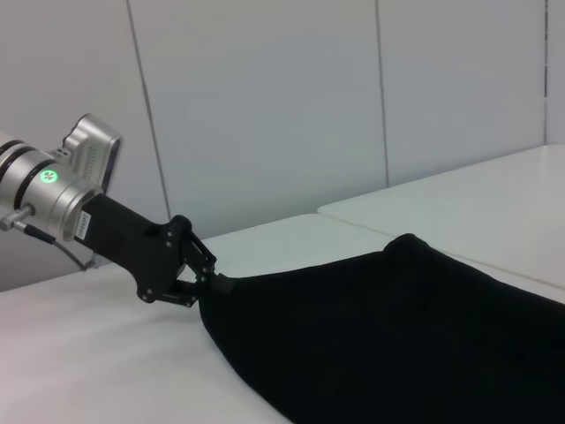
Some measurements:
The point at x=57, y=223 sits 487 millimeters from the camera.
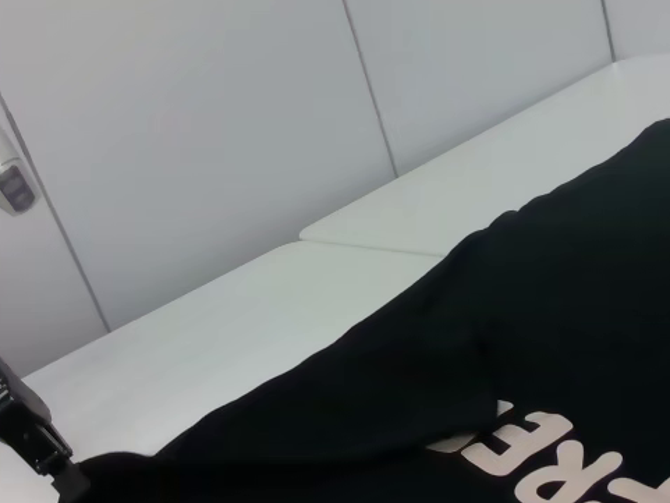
The point at x=605, y=87 sits 1125 millimeters from the camera.
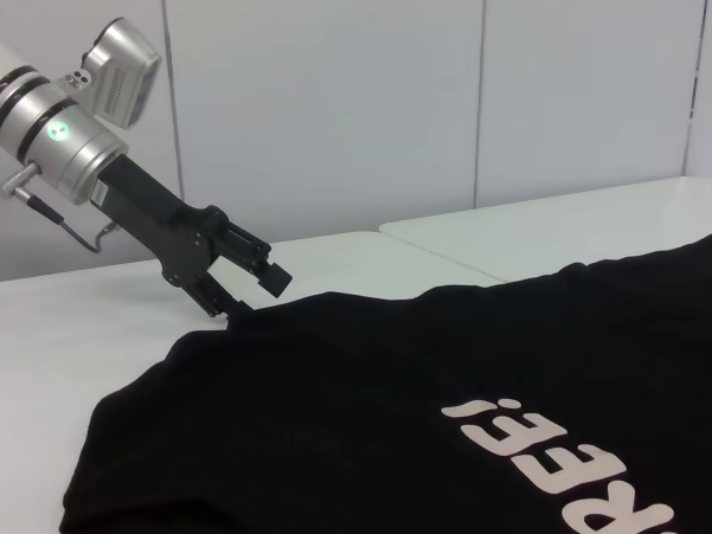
The point at x=296, y=248 sits 807 millimeters from the camera.
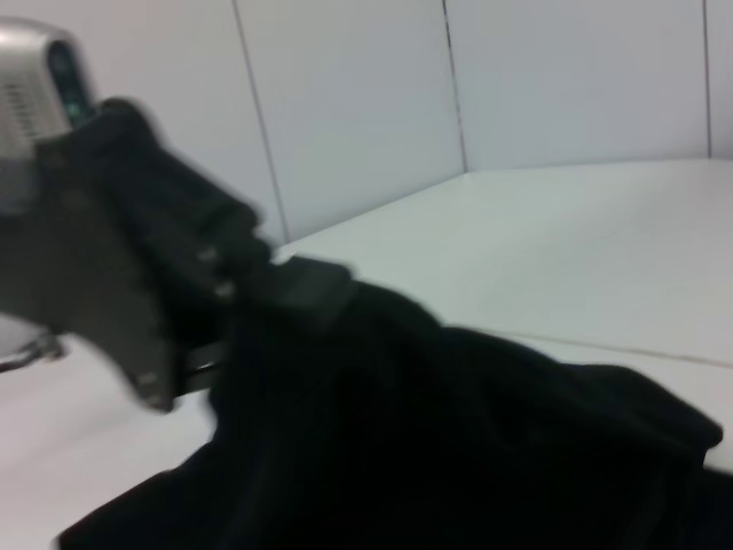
The point at x=528, y=146 sits 1172 millimeters from the camera.
